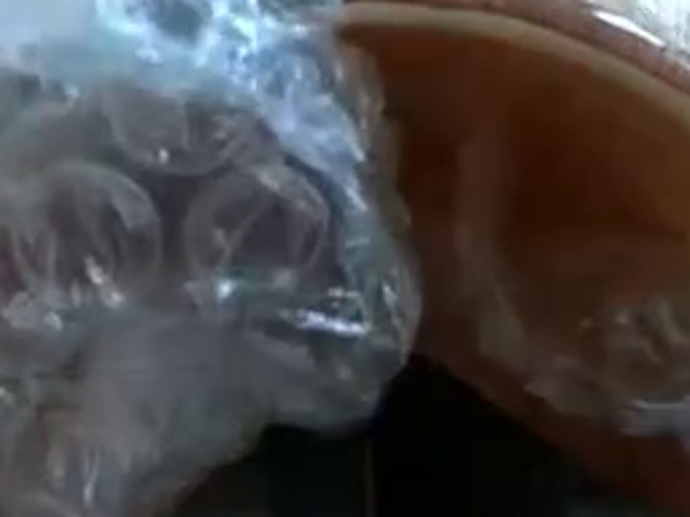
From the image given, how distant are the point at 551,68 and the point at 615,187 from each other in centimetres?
1.7

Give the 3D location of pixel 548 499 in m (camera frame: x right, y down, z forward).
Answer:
(0.015, 0.018, 0.067)

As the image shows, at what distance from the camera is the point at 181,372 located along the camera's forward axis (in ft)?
0.268

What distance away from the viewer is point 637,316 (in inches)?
3.75

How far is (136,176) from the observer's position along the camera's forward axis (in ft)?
0.265

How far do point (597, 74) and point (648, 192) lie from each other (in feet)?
0.052

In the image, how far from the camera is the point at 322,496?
6.7cm

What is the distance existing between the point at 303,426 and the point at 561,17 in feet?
0.151

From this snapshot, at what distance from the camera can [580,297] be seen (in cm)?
9.7

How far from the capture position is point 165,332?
82 mm

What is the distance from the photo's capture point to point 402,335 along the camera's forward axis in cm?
8.5

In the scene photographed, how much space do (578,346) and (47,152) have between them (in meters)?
0.058

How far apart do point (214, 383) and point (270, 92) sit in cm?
2.8

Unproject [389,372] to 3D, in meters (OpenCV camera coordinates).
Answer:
(0.004, 0.011, 0.084)

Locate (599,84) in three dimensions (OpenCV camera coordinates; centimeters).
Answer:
(2.5, -1.7, 8.8)

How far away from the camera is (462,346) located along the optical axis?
0.317ft

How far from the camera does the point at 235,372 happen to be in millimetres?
82
